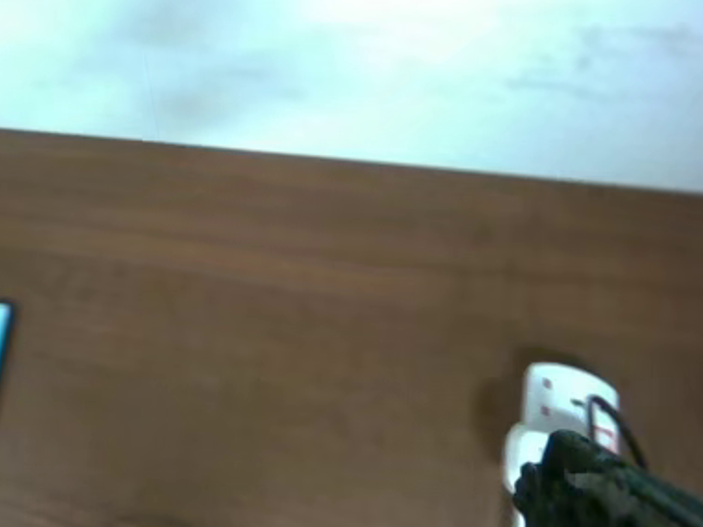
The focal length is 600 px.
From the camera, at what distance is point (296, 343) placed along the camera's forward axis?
555 millimetres

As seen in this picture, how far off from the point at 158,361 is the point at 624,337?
1.346ft

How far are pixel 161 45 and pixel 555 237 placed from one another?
1.319ft

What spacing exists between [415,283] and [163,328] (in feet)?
0.796

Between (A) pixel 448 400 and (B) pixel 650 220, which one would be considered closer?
(A) pixel 448 400

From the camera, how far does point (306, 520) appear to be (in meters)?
0.494

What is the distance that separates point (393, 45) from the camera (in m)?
0.479

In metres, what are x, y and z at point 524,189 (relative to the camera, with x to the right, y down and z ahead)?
(0.165, -0.073, 0.615)

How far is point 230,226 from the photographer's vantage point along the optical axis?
607 mm

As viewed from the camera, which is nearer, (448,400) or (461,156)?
(448,400)

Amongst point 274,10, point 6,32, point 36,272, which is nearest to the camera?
point 274,10

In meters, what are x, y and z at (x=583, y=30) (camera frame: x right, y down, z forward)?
(0.162, -0.166, 0.447)

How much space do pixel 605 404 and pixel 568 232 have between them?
0.165 meters

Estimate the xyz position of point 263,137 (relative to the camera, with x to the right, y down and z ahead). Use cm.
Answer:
(-9.3, -13.2, 62.1)

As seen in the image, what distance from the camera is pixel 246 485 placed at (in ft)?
1.658

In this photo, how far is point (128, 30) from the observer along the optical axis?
497 millimetres

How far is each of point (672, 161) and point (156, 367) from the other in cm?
49.8

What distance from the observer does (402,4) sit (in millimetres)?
441

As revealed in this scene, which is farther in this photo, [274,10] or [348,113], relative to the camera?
[348,113]

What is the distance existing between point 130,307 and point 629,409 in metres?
0.447

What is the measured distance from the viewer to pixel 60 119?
644 mm

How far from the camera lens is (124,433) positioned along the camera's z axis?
0.523 metres

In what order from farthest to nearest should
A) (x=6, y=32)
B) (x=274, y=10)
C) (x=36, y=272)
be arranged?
(x=36, y=272) → (x=6, y=32) → (x=274, y=10)
